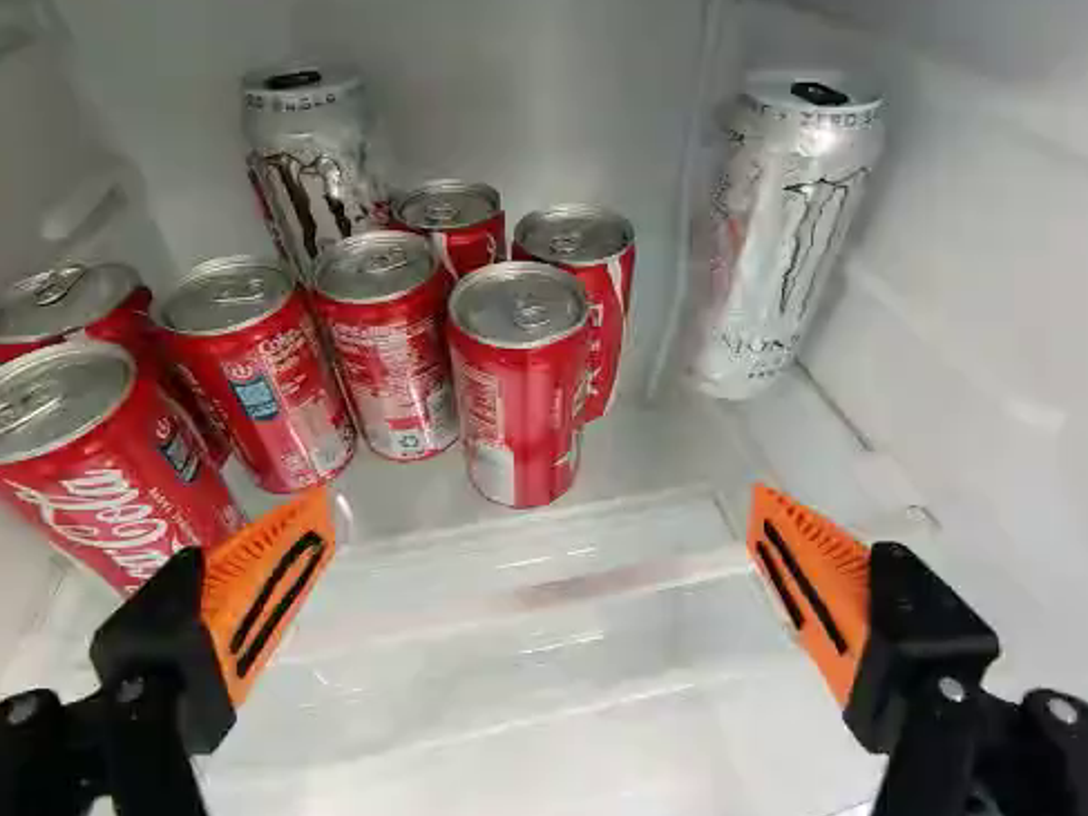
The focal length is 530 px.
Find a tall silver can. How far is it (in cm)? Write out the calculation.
Position in the image: (311, 171)
Endpoints: (252, 184), (368, 158)
Size in the image = sqrt((368 - 252)^2 + (184 - 158)^2) = 119 px
Physical size: about 5.9 cm
Depth = focal length * physical size / size in the image = 530 * 5.9 / 119 = 26.3 cm
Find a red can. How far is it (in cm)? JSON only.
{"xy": [521, 394], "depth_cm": 19.9}
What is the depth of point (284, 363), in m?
0.216
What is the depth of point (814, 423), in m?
0.297
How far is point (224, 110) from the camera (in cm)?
31.9
